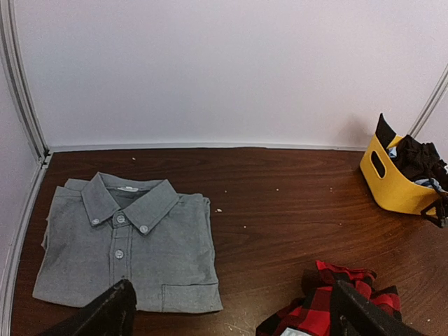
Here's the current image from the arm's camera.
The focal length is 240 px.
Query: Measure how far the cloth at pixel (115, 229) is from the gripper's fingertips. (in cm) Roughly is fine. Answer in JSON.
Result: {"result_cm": 28}
